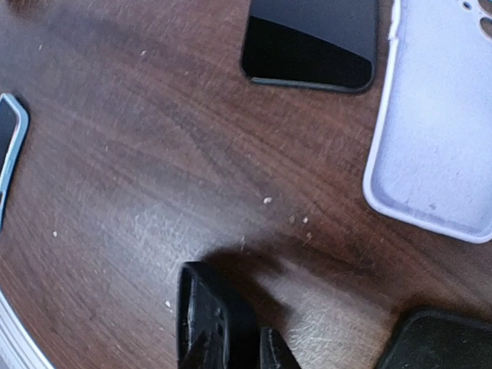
1. which way does the case located at <432, 171> need to move to get to the phone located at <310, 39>? left or right?
Options: right | left
left
2. If the robot picked up the case located at <432, 171>, which way would it have to carry it in the image to reach the phone, down or up?
Options: down | up
up
3. Say the robot moves its gripper 0.05 m forward in the direction it's pointing. Would the fingertips end up past where they'd be level with the phone?
Options: Yes | No
No
